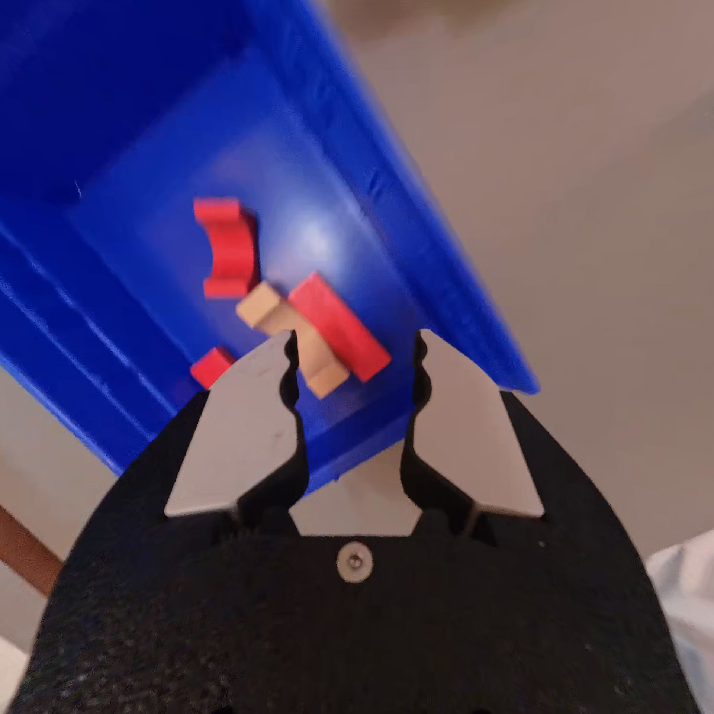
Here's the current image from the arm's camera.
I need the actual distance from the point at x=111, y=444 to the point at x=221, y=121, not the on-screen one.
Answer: about 8.7 inches
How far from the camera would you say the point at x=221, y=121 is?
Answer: about 8.3 inches
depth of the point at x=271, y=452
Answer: about 2.8 inches
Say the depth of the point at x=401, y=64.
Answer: about 8.0 inches
